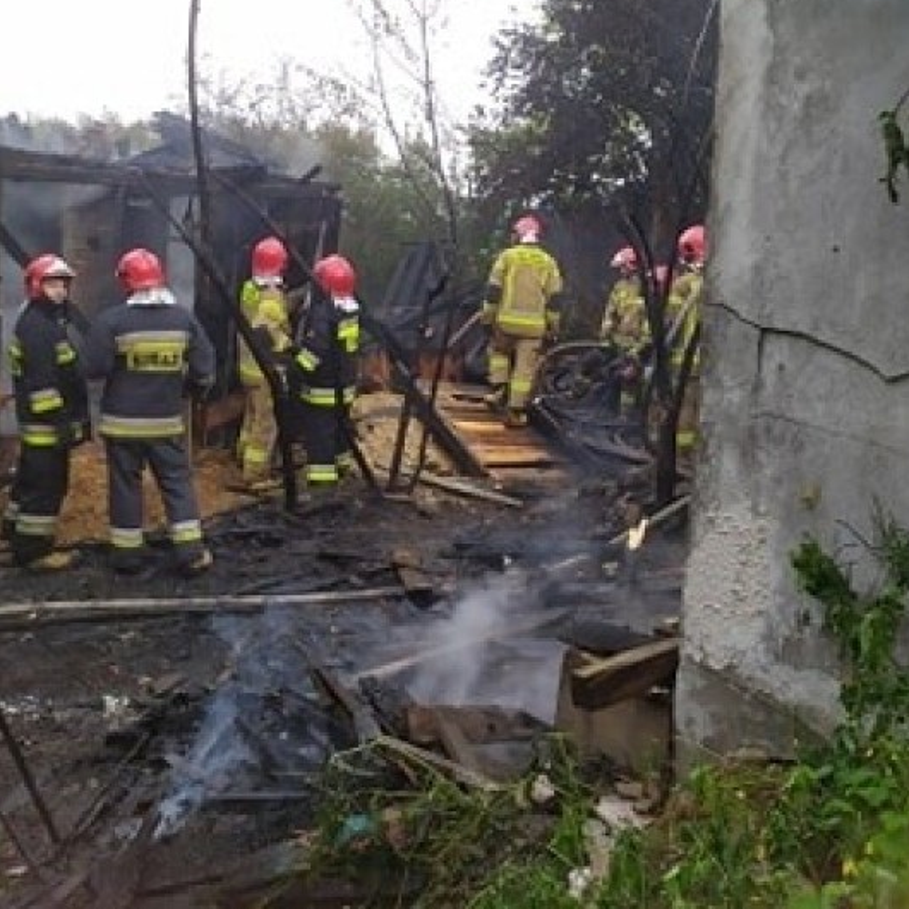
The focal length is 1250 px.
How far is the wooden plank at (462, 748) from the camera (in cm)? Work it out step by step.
Edges: (435, 711), (483, 777)
True size ≈ 27.7 cm
Apparent size = √((483 - 435)² + (777 - 711)²) = 82 px
Distance from the camera = focal length · true size / apparent size = 1250 · 27.7 / 82 = 422.3 cm
